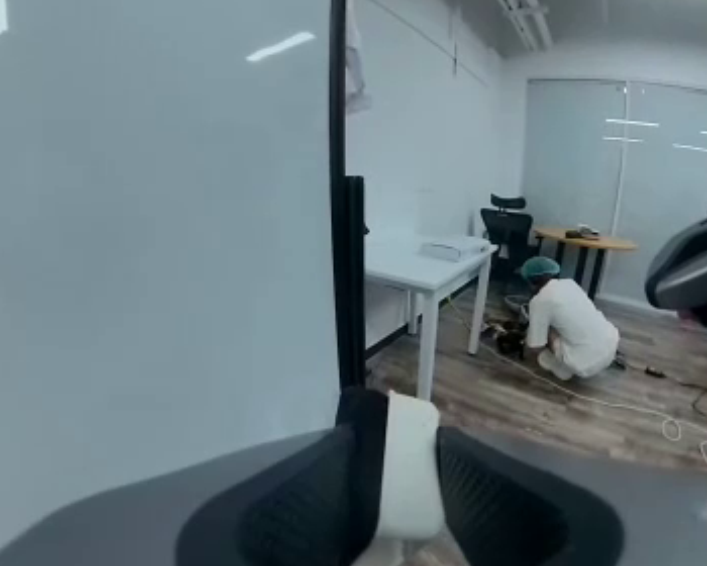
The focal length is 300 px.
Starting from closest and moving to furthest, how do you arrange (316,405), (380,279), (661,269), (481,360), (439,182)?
(661,269)
(316,405)
(380,279)
(481,360)
(439,182)

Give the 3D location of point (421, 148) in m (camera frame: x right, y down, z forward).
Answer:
(0.459, -0.939, 1.982)

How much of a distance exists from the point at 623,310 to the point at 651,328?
1.412 feet

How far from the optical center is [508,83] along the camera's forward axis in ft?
9.486

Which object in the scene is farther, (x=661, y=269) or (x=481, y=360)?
(x=481, y=360)

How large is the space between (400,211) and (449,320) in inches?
43.44

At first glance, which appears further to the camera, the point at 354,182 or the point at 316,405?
the point at 316,405

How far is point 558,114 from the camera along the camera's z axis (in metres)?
2.644

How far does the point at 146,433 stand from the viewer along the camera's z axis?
204 millimetres

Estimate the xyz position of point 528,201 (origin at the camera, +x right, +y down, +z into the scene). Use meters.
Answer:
(2.002, -0.955, 3.120)

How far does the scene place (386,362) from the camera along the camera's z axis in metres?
1.975

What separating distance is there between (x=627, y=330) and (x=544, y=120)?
2.388 metres

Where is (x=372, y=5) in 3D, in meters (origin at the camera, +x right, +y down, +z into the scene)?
(0.071, -1.556, 1.356)

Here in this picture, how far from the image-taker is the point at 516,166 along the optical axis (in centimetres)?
310.4

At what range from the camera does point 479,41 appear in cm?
232.5

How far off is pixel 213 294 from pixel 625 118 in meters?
3.867

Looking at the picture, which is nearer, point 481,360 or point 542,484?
point 542,484

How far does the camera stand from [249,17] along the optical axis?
0.190 meters

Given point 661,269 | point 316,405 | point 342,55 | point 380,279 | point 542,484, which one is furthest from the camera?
point 380,279

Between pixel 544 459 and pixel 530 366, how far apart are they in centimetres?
216.0

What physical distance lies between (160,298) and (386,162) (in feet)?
5.733

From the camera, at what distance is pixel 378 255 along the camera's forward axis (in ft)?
5.170

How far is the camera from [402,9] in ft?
5.011
